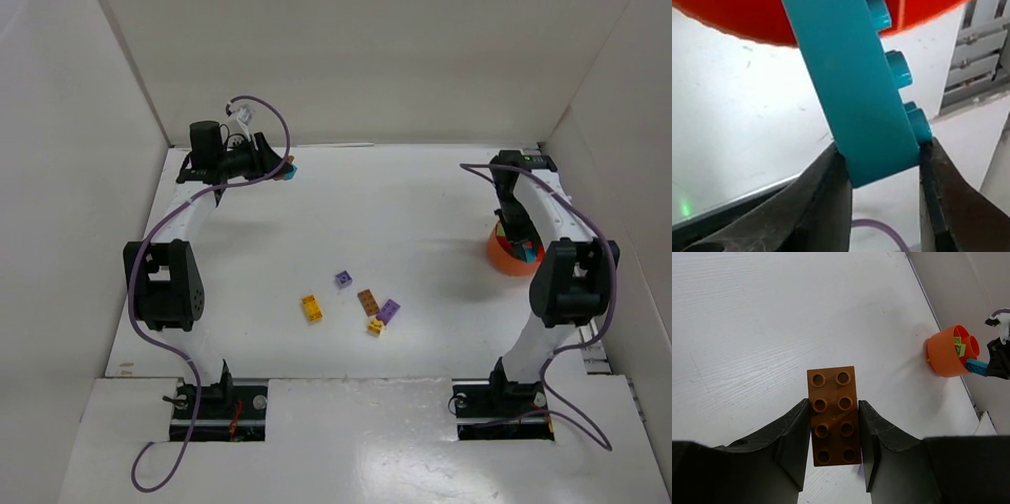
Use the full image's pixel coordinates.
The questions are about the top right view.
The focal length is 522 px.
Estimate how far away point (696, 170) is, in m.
0.341
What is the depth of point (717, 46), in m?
0.271
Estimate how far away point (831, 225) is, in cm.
11.0
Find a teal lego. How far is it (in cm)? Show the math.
Pixel: (844, 51)
Opposite edges: (808, 68), (880, 41)
Size in the image = sqrt((880 - 808)**2 + (68 - 41)**2) = 77 px
True size ~ 1.9 cm
Distance from the camera = focal length * true size / size in the image = 522 * 1.9 / 77 = 12.9 cm
